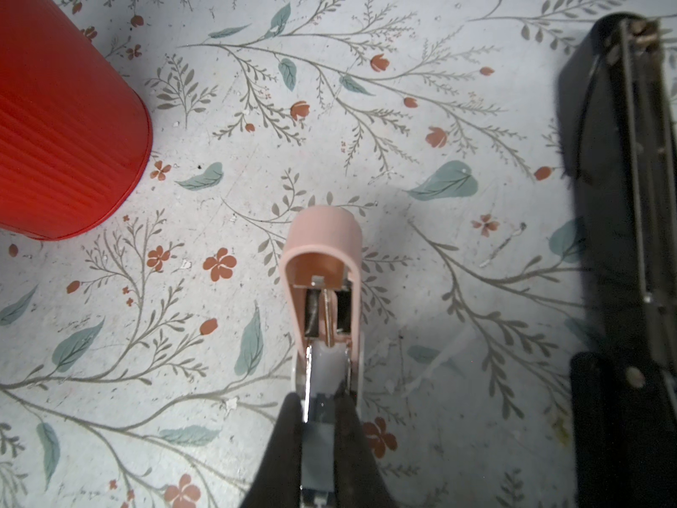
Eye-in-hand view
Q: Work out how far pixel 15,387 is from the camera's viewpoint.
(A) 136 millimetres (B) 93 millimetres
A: (A) 136 millimetres
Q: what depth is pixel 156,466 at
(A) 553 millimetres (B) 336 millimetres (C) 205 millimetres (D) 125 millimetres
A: (D) 125 millimetres
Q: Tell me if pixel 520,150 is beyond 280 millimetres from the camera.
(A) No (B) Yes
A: (A) No
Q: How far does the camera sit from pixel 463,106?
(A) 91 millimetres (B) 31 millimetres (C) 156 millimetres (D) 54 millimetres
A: (C) 156 millimetres
